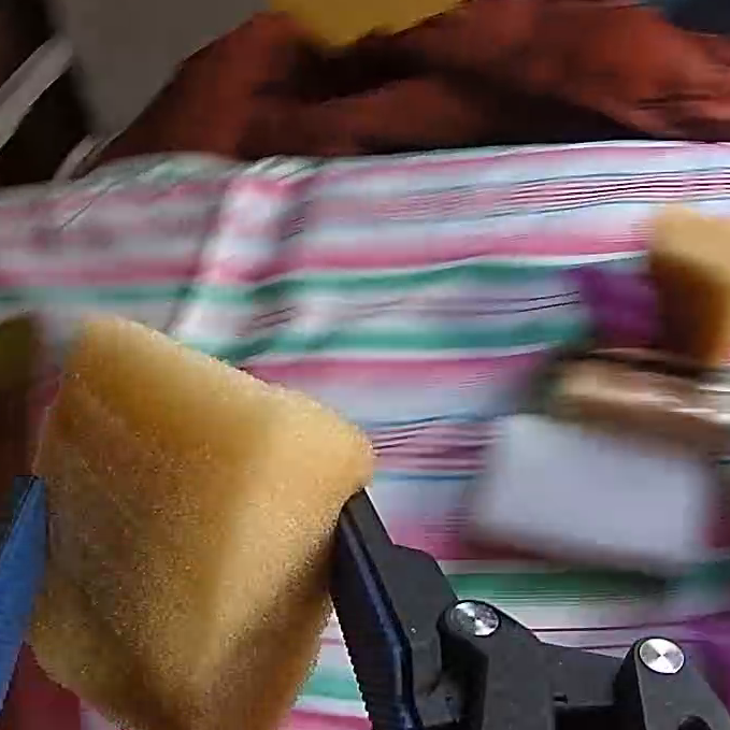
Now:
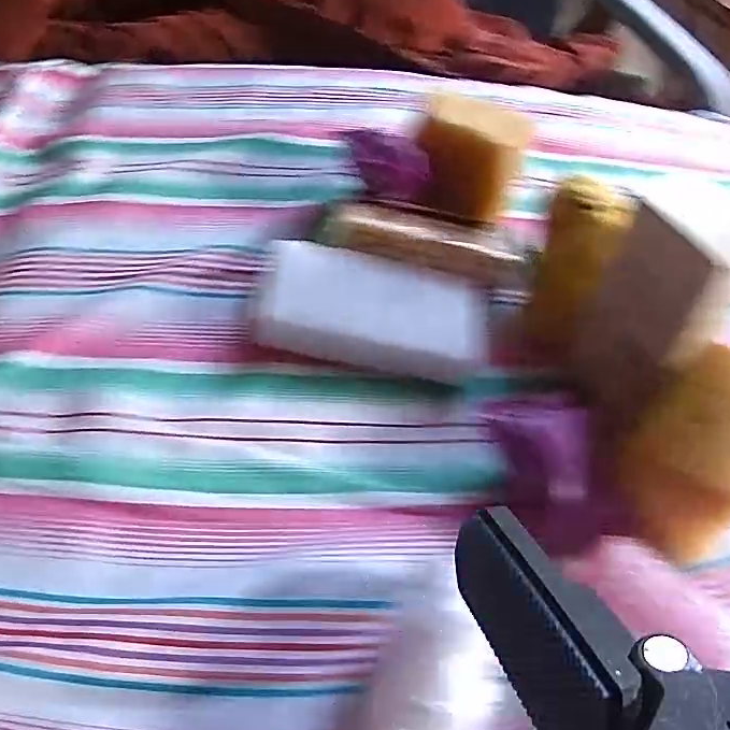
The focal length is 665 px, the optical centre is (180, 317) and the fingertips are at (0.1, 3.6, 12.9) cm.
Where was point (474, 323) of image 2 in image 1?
[696, 507]
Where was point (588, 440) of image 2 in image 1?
out of view
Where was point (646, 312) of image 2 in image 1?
out of view
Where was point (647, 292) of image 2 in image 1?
out of view
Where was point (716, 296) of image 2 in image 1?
out of view
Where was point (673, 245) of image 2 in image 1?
out of view
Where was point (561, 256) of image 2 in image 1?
out of view
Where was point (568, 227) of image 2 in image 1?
out of view
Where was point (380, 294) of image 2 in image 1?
[604, 483]
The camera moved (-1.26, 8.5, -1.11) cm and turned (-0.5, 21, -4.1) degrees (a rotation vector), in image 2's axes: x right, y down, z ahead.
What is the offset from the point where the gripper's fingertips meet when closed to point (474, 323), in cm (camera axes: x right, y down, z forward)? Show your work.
In image 1: (696, 507)
Lens distortion: too large to triangulate
Depth by eye ≈ 27.3 cm
Right of the camera ≈ 13.0 cm
Down from the camera ≈ 0.2 cm
Offset = (right, down, depth) - fingertips = (13.0, 0.2, 27.3) - (0.1, 3.6, 12.9) = (12.9, -3.4, 14.4) cm
Between the fingers? no
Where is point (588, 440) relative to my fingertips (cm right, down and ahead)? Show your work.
In image 1: out of view, so can't triangulate
Depth by eye ≈ 21.2 cm
Right of the camera ≈ 15.3 cm
Down from the camera ≈ 4.6 cm
Offset = (right, down, depth) - fingertips = (15.3, 4.6, 21.2) - (0.1, 3.6, 12.9) = (15.2, 1.0, 8.3) cm
Between the fingers? no
